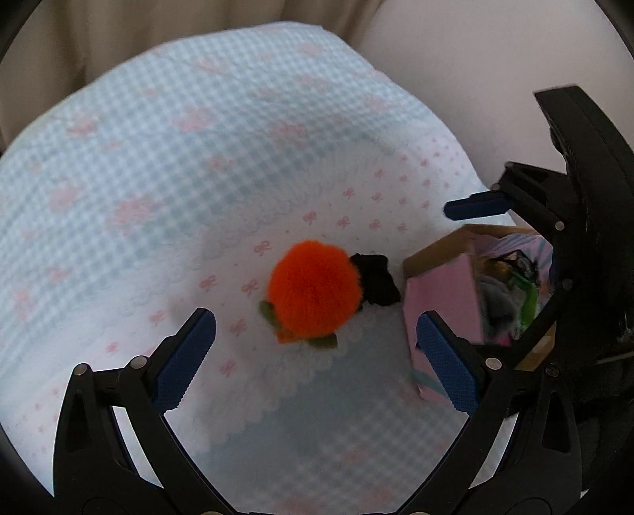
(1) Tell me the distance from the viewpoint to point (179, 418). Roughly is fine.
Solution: roughly 15 centimeters
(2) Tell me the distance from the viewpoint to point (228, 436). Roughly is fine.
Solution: roughly 16 centimeters
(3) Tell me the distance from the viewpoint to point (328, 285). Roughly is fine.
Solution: roughly 17 centimeters
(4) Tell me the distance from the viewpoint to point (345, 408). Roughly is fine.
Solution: roughly 20 centimeters
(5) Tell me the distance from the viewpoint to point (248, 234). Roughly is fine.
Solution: roughly 23 centimeters
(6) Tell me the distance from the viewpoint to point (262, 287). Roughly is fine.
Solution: roughly 22 centimeters
